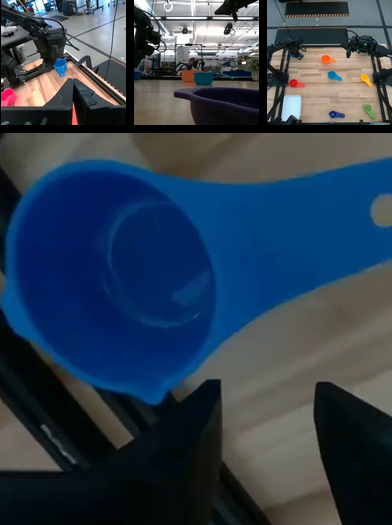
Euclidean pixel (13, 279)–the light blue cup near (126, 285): 5.0 cm.
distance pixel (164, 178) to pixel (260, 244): 3.4 cm.
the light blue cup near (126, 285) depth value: 18.1 cm.
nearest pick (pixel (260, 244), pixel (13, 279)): Pixel (260, 244).
